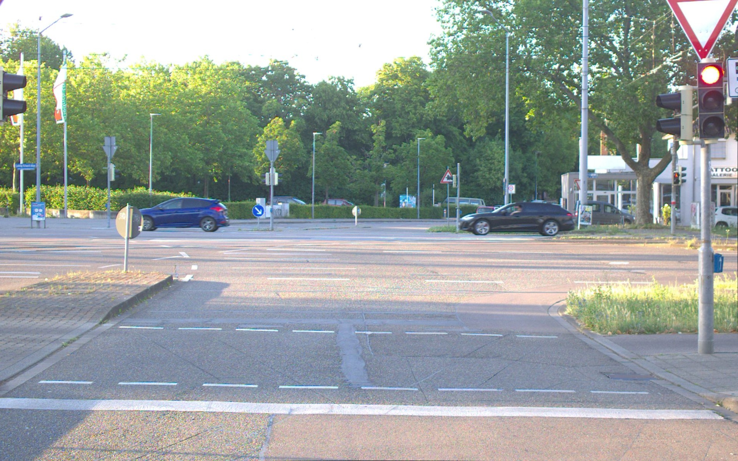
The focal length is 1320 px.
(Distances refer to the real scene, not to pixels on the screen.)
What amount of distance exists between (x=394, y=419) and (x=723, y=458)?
98.0 inches

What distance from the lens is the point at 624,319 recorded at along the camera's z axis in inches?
671

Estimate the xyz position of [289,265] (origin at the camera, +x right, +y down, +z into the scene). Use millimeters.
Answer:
(-1673, 861, 28607)

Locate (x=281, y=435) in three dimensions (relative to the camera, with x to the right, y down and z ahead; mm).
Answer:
(-588, 1444, 9136)

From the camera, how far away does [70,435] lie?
29.2ft

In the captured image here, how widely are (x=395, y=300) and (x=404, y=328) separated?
14.3 ft

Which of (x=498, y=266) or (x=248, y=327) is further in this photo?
(x=498, y=266)

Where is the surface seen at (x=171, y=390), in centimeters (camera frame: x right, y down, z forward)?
(-166, 139, 1116)

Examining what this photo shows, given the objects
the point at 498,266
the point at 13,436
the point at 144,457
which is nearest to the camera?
the point at 144,457

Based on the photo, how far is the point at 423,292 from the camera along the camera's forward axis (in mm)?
22946

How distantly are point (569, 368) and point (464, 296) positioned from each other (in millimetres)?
8832

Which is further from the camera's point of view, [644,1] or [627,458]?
[644,1]

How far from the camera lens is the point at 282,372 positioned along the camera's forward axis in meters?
12.5

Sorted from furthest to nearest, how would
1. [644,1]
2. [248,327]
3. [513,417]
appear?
[644,1]
[248,327]
[513,417]

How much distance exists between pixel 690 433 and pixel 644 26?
55.6 metres

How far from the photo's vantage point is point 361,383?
11.7m

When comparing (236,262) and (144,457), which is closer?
(144,457)

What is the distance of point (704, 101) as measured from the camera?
64813 millimetres

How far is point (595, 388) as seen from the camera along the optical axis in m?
11.9

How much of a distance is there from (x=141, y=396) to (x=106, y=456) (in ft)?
8.42

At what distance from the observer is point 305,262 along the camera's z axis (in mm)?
29916

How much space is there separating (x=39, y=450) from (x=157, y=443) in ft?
2.51

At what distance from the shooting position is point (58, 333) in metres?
15.0
